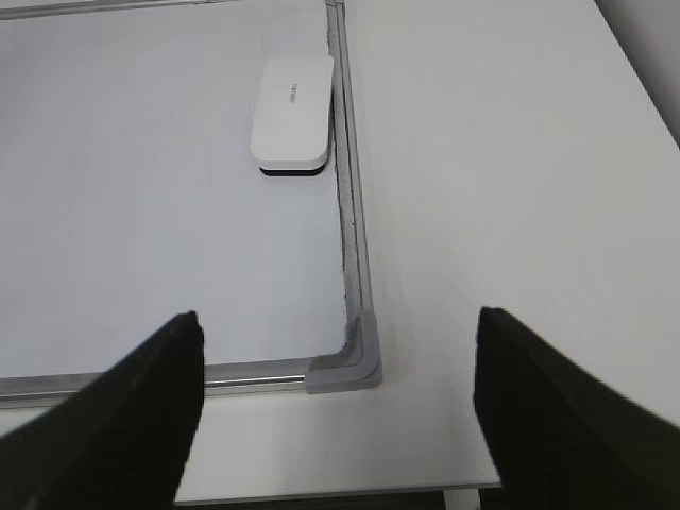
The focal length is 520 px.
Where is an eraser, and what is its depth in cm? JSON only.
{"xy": [294, 116], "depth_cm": 45.8}
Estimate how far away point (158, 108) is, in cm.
48.9
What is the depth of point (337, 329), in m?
0.34
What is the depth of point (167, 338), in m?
0.10
